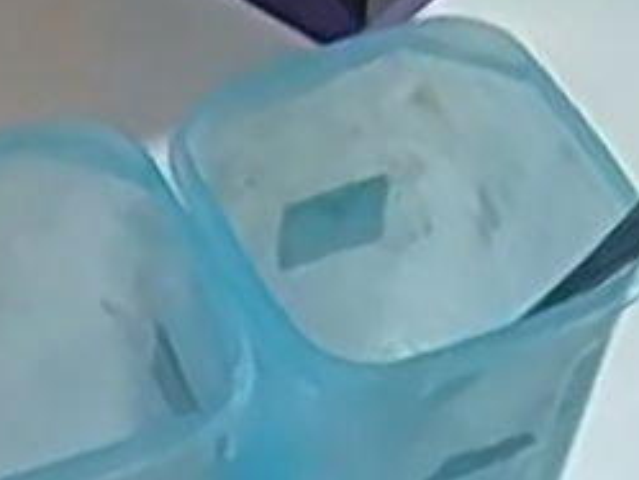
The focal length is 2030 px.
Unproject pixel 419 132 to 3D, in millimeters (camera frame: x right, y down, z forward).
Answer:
(26, -28, 529)

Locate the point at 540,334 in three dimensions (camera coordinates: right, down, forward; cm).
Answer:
(5.1, 2.2, 46.7)

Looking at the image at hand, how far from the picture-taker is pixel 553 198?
20.18 inches

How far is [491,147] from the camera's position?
20.61 inches

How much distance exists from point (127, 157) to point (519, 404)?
0.109 metres

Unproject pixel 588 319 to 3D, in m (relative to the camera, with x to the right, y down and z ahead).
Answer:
(0.061, 0.018, 0.463)

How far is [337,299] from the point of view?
0.554m

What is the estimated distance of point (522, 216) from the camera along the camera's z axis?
52.9cm

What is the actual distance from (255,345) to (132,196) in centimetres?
5.1

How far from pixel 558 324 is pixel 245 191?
0.091 metres

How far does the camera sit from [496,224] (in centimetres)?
53.9

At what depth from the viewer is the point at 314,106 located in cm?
49.9

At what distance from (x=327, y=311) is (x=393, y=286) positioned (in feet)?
0.070

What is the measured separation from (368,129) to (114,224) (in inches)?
2.96

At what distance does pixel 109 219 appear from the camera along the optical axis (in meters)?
0.492

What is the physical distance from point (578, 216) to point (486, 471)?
6.8 cm

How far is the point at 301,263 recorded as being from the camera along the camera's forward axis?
540 mm

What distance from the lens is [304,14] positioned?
68.6 cm
